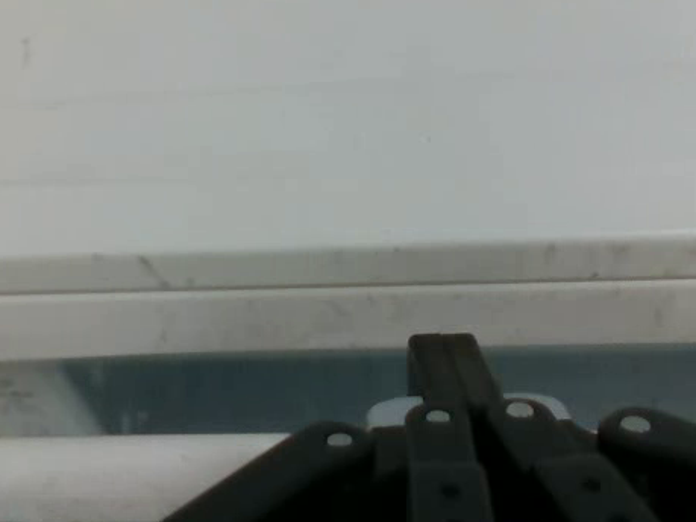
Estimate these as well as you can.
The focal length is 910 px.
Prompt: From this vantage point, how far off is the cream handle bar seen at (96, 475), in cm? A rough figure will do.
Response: 20 cm.

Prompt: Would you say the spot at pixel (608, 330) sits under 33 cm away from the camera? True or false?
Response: True.

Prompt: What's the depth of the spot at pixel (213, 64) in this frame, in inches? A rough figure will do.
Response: 10 in.

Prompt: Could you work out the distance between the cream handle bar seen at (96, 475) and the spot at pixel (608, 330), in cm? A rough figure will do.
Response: 13 cm.

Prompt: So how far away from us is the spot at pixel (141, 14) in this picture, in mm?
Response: 259 mm.

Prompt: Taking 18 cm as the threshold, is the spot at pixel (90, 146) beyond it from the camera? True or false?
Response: True.

